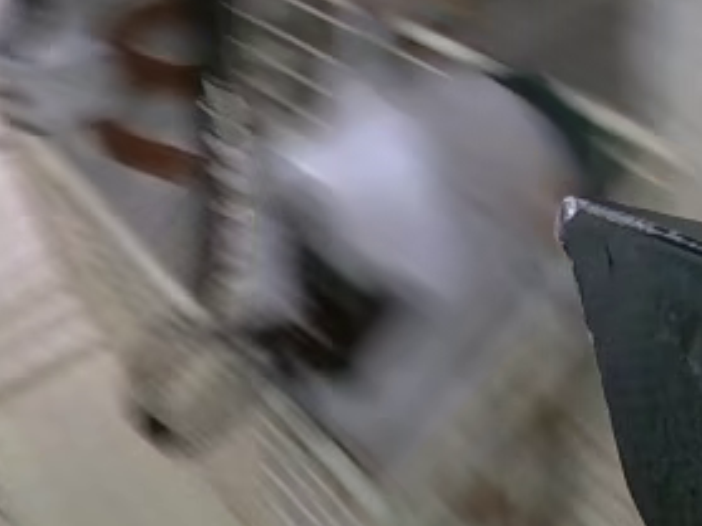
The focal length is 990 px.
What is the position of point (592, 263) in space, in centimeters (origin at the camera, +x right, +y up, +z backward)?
(2.4, 0.0, -10.7)

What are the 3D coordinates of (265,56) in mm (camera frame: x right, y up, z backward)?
(-20, 48, -223)

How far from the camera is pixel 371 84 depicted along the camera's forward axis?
203 mm

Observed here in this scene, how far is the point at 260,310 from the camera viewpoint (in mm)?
221

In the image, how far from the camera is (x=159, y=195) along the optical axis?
0.260m

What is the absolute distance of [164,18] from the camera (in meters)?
0.238

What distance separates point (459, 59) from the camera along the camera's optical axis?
0.629ft

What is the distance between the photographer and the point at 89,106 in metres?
0.256

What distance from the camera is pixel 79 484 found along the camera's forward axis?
14.14 inches

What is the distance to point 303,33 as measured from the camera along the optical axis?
21.2 centimetres

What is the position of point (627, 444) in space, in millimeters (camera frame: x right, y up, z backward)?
(25, -17, -98)

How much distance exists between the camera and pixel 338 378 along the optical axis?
215mm
